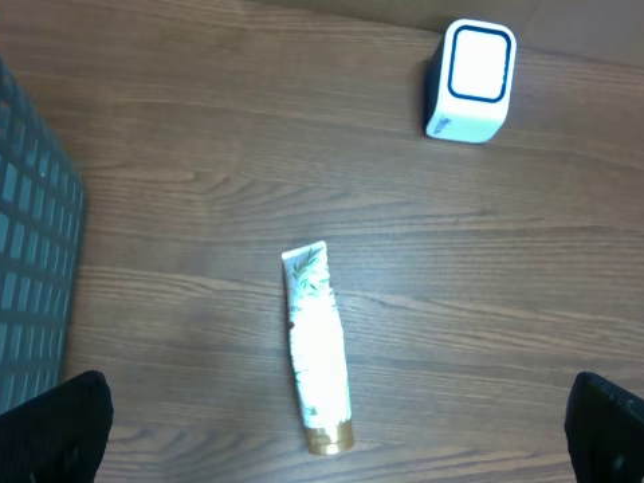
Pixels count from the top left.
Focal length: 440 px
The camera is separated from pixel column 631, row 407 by 6.9 centimetres.
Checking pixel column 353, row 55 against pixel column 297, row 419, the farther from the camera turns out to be pixel column 353, row 55.
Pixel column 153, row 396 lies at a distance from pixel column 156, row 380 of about 1.6 centimetres.
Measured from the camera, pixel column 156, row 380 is 46.5 centimetres away.
